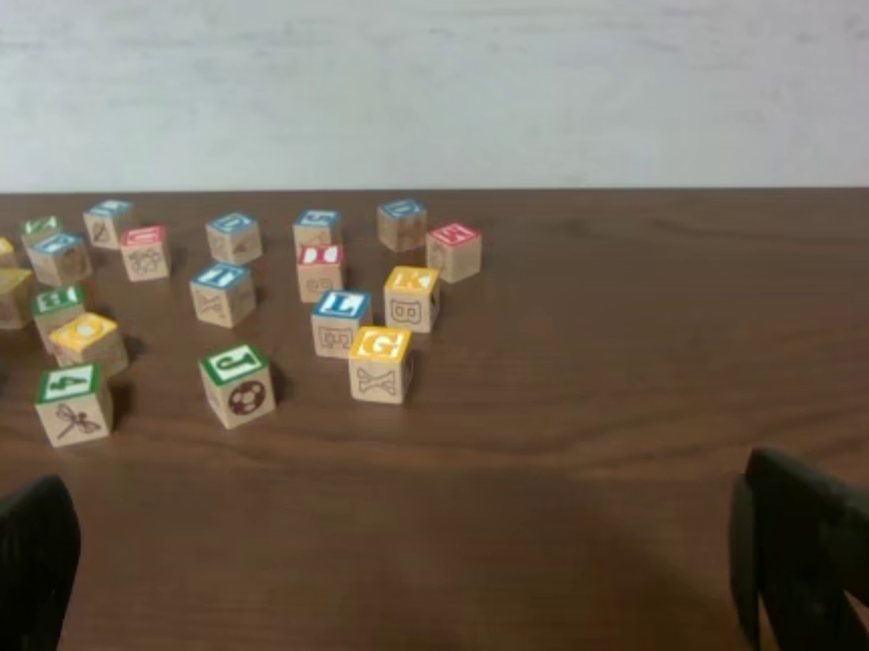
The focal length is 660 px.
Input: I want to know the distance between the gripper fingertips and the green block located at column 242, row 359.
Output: 27.0 cm
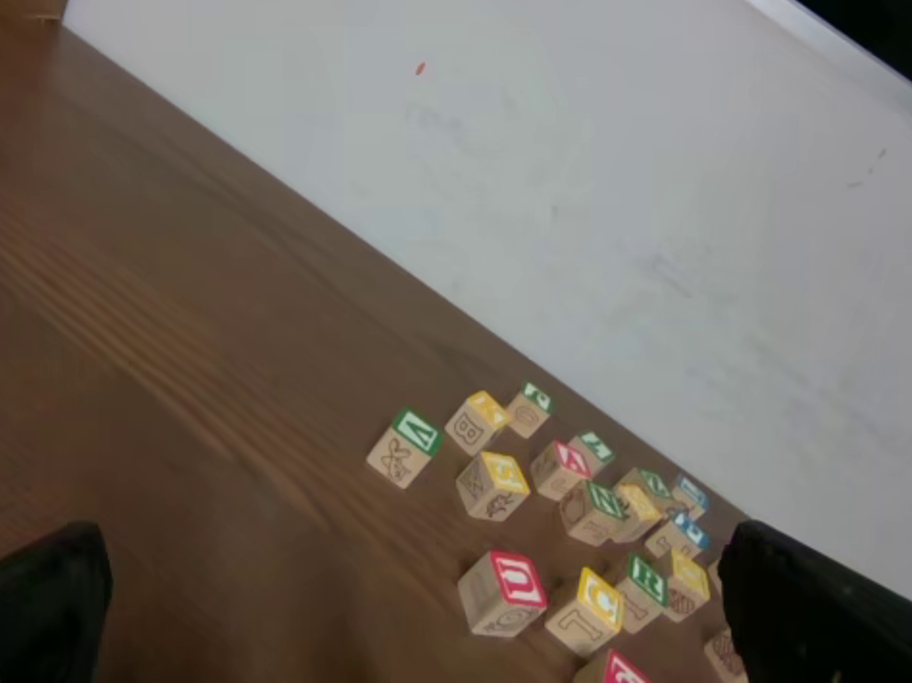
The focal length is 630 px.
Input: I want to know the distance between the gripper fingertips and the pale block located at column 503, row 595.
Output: 23.7 cm
